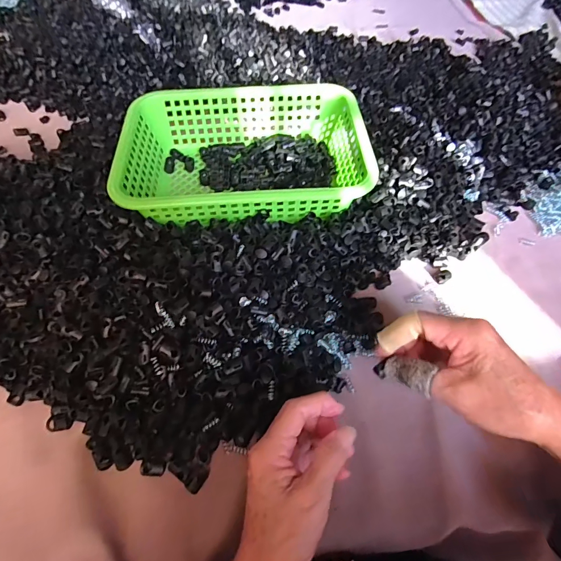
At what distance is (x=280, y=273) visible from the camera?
0.38m

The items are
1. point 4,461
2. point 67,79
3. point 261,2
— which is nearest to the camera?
point 4,461

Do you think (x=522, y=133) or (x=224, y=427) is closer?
(x=224, y=427)

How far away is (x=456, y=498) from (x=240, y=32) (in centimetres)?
73.8

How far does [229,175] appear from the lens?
1.673 feet

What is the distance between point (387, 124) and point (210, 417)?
50.0 cm

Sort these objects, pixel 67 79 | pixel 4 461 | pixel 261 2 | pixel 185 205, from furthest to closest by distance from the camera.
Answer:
pixel 261 2, pixel 67 79, pixel 185 205, pixel 4 461

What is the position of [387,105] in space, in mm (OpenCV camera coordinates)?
(181, -296, 627)

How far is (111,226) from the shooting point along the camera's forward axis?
415 mm

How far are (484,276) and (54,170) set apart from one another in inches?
22.02

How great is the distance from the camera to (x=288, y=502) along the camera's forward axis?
0.24 metres

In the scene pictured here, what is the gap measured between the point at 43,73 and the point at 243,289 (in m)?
0.59

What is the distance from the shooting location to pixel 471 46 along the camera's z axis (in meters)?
0.80

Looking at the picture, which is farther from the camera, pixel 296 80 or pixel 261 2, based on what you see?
pixel 261 2

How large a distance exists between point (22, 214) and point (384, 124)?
0.51 m

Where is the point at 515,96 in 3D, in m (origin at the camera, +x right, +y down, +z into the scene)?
(0.374, -0.293, 0.589)

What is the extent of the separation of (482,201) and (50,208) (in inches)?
21.40

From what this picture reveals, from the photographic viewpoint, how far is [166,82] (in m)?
0.65

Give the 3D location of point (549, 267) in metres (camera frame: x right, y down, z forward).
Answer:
(0.335, -0.016, 0.461)

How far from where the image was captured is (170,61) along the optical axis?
0.64m

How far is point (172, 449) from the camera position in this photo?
32.7cm

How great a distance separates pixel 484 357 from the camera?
25.8 cm
